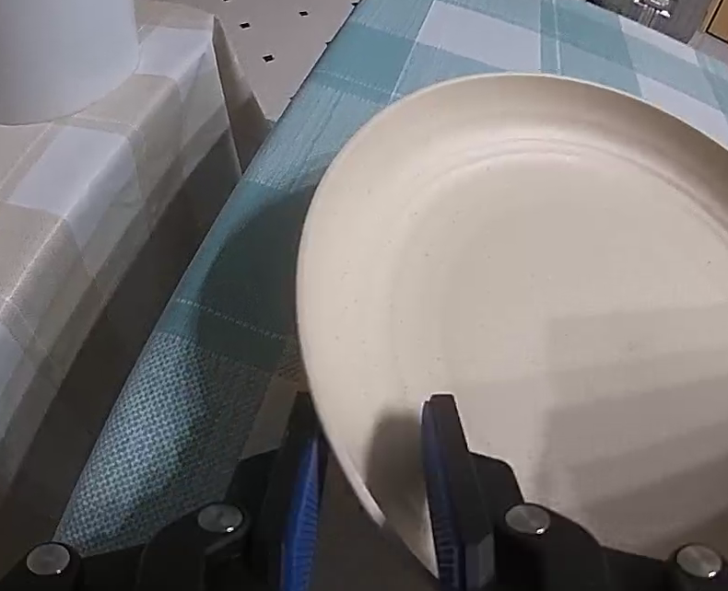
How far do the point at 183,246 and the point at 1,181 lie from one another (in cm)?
22.4

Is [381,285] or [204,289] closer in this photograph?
[381,285]

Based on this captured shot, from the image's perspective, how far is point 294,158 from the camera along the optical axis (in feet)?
0.840

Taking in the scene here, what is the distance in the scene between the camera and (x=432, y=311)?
0.170 meters

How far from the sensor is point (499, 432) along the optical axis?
0.506ft

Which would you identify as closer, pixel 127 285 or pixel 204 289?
pixel 204 289

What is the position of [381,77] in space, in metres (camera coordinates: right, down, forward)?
(0.010, -0.128, 0.313)

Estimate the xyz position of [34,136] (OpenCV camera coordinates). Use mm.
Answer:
(-257, -119, 370)

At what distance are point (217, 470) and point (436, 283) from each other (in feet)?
0.297

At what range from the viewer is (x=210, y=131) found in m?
0.541

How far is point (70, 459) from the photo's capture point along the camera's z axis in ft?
1.279

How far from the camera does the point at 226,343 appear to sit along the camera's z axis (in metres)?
0.193

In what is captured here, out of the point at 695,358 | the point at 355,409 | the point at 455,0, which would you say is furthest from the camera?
the point at 455,0

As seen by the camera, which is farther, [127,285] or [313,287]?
[127,285]

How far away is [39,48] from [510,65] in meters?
0.347

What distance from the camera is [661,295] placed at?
185 mm

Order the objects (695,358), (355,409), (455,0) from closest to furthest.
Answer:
(355,409) < (695,358) < (455,0)

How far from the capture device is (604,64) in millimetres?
393

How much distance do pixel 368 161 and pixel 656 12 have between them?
2.062 meters

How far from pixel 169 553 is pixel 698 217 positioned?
0.729 feet

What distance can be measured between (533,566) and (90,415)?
1.424 feet

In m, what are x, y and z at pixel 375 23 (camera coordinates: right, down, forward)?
(0.008, -0.187, 0.355)

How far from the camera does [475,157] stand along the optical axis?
0.670 feet
